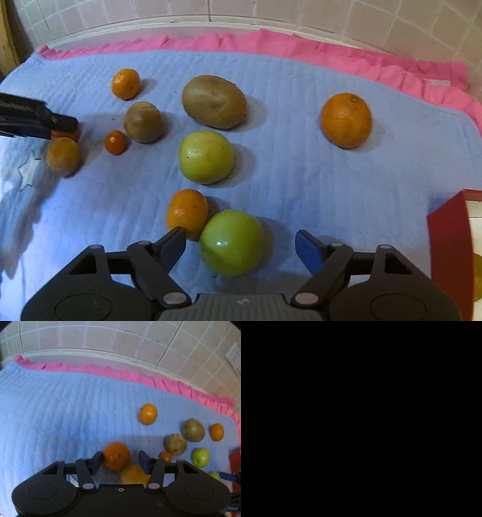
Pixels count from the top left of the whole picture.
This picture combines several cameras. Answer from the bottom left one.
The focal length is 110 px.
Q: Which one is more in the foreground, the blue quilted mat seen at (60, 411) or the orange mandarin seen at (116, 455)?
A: orange mandarin
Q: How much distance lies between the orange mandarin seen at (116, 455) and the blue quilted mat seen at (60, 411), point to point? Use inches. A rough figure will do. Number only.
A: 4
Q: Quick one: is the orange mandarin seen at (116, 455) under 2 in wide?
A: yes
